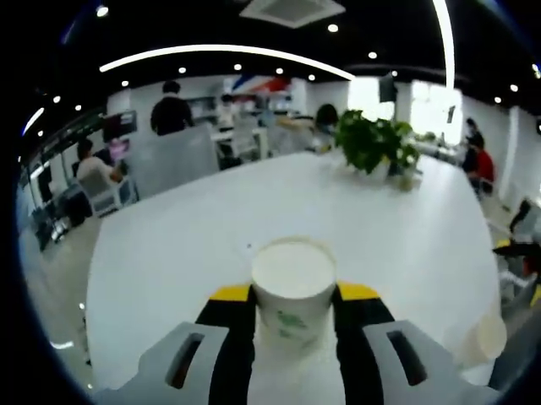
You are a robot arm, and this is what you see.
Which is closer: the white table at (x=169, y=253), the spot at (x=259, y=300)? spot at (x=259, y=300)
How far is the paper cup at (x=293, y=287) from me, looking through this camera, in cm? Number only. 8.7
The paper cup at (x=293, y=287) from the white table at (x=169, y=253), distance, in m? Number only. 0.404
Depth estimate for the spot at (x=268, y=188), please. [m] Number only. 0.668
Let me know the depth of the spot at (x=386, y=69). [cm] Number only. 339.7
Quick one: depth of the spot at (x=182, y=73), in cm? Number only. 303.3
